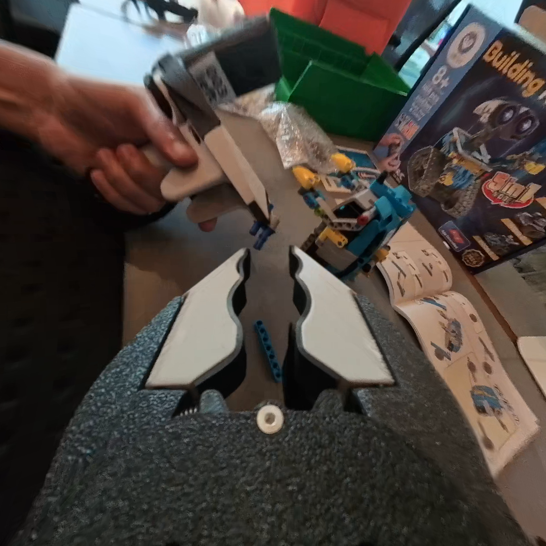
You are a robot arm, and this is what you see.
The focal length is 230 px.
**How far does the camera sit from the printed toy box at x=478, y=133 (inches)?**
13.4 in

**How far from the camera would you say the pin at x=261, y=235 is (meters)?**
0.145 m

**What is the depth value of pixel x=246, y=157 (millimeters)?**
345 mm

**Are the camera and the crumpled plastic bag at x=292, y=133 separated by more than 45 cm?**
nope

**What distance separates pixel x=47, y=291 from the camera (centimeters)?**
15.7 cm

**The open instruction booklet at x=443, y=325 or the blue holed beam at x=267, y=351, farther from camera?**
the open instruction booklet

